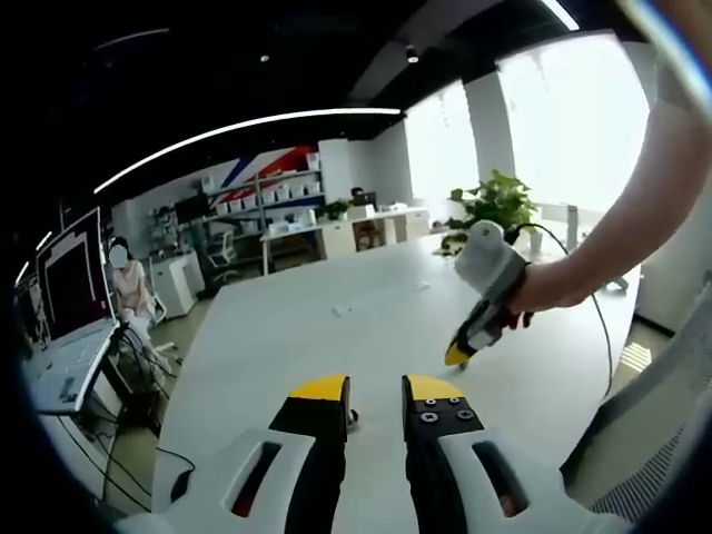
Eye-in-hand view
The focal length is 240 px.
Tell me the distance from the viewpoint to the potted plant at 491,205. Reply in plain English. Along the camera's viewing axis, the potted plant at 491,205 is 853 millimeters out.
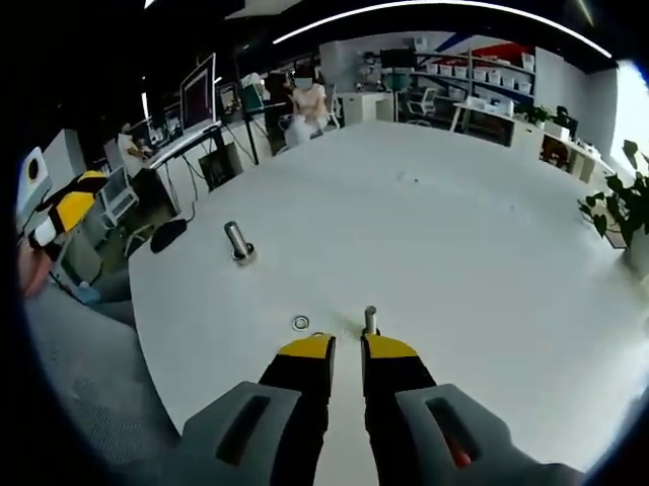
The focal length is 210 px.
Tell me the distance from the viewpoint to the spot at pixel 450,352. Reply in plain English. Along the camera's viewing axis, the spot at pixel 450,352 is 172 millimeters out.
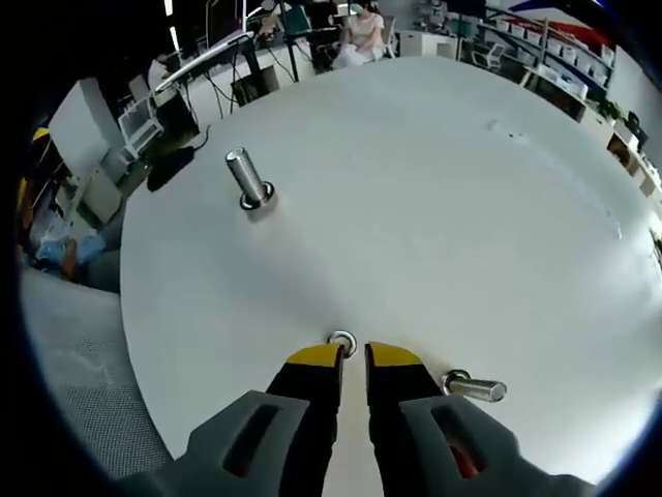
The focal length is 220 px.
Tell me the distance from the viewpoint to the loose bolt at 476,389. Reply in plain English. Along the camera's viewing axis, the loose bolt at 476,389 is 69 millimeters out.
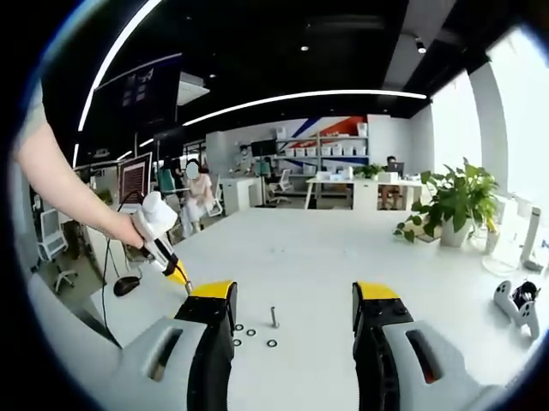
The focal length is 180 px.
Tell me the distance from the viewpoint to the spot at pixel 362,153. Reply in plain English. Along the camera's viewing axis, the spot at pixel 362,153 is 4930 millimeters out.
